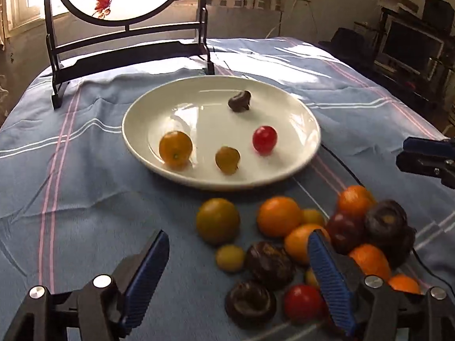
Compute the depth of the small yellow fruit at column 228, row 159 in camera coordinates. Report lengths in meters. About 0.251 m from the camera.
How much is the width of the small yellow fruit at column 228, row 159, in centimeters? My estimate is 2.6 cm.
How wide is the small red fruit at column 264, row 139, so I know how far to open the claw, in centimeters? Roughly 3.0 cm.
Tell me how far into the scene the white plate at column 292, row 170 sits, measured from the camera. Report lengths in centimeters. The depth is 23.6 cm.
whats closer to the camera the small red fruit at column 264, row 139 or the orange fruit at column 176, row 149 The orange fruit is in front.
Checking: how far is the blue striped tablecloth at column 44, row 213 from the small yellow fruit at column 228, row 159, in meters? Straight line: 0.216 m.
